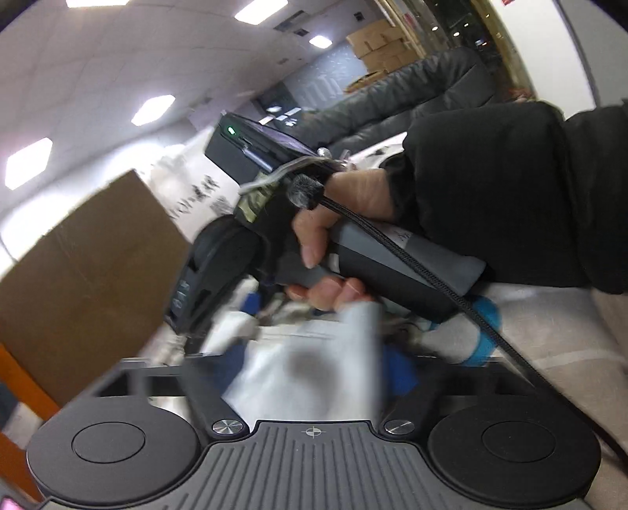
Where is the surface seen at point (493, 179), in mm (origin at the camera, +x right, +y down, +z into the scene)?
(85, -44, 117)

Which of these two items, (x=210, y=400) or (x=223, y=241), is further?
(x=223, y=241)

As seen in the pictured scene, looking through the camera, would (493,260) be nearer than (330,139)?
Yes

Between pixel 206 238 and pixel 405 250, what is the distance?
116 mm

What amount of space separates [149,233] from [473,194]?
541mm

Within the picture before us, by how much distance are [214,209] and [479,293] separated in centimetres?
63.5

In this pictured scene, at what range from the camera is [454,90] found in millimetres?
998

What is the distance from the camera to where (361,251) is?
0.544 ft

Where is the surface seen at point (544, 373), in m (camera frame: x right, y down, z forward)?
(0.096, 0.043, 0.090)

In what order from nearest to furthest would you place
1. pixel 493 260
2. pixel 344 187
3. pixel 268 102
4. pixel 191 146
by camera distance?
pixel 493 260 → pixel 344 187 → pixel 191 146 → pixel 268 102

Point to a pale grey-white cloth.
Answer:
[310,377]

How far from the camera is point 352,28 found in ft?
12.497

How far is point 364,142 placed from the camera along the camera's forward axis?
1372mm

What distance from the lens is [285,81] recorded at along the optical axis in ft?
15.808

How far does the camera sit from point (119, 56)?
5.691 feet

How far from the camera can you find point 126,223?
458 millimetres

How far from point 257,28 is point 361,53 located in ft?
4.987

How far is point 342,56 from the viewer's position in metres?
4.188
